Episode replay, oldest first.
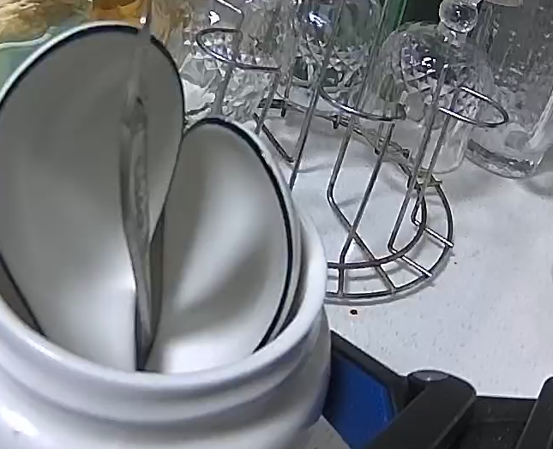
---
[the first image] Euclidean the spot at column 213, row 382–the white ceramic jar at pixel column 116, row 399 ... 0.5 inches.
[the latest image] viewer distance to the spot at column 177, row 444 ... 3.5 inches.
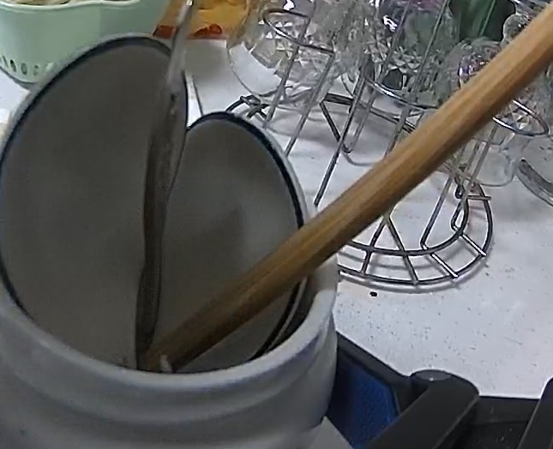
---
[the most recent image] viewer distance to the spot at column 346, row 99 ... 14.3 inches.
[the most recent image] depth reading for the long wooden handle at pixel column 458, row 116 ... 3.2 inches.
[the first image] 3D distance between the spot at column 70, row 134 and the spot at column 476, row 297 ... 10.2 inches.
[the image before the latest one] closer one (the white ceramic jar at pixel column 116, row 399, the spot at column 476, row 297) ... The white ceramic jar at pixel column 116, row 399.
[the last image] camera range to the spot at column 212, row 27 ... 17.3 inches.
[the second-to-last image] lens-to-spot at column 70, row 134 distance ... 3.8 inches.
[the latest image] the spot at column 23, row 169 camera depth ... 3.4 inches.
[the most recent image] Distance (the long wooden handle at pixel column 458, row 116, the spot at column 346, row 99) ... 11.3 inches.
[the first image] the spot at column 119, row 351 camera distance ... 4.1 inches.
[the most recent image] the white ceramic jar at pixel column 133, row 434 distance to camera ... 3.1 inches.
